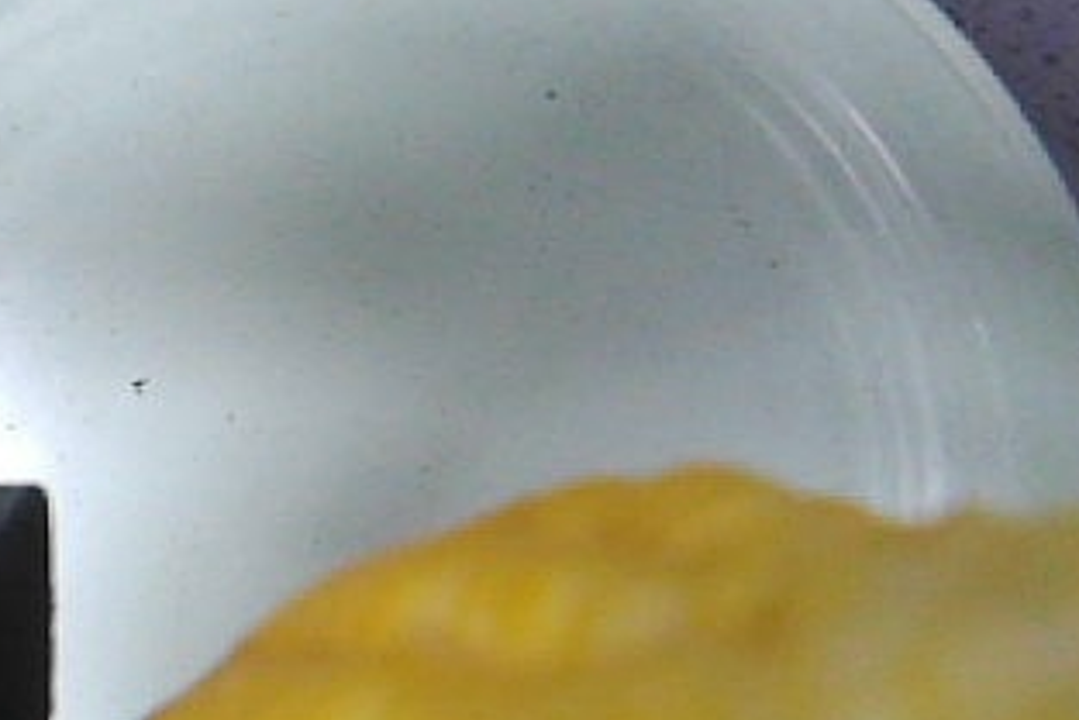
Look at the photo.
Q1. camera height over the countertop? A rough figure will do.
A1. The camera is at 9 in.

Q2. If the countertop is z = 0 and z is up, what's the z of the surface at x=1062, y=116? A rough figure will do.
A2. Its height is 0 in.

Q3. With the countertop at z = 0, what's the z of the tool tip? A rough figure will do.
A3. I'd estimate 5 in.

